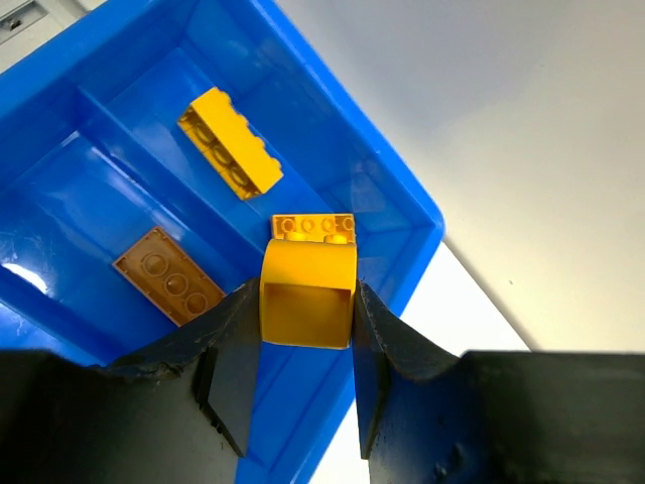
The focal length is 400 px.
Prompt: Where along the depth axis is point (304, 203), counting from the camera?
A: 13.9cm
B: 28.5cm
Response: B: 28.5cm

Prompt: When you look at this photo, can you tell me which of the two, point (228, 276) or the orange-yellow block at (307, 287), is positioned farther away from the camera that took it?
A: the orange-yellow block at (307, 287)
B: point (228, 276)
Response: B: point (228, 276)

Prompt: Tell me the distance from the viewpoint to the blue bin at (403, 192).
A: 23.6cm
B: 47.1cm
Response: A: 23.6cm

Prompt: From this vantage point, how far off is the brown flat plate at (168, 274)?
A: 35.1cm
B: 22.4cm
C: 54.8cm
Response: B: 22.4cm

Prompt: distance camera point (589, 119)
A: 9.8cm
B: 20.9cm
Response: B: 20.9cm

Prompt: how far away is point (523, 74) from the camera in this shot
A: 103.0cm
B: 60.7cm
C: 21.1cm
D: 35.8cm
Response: C: 21.1cm

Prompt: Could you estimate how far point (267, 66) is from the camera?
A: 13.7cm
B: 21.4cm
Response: B: 21.4cm

